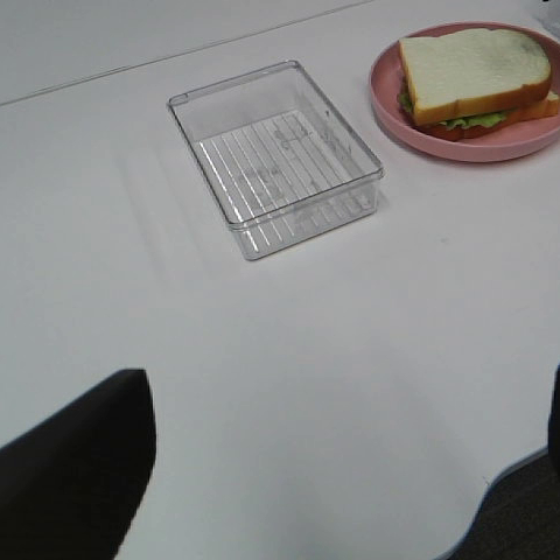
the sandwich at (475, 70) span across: 14 centimeters
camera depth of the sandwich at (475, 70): 53 centimeters
